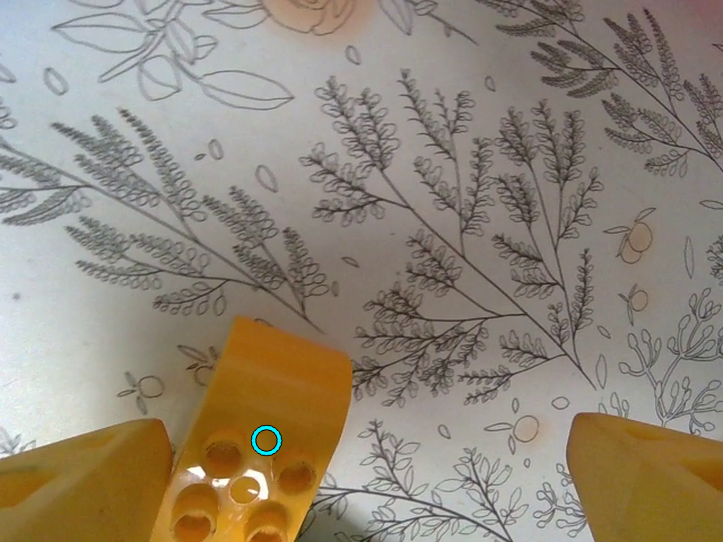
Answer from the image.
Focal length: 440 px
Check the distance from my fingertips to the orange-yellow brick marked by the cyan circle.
Looks like 23mm.
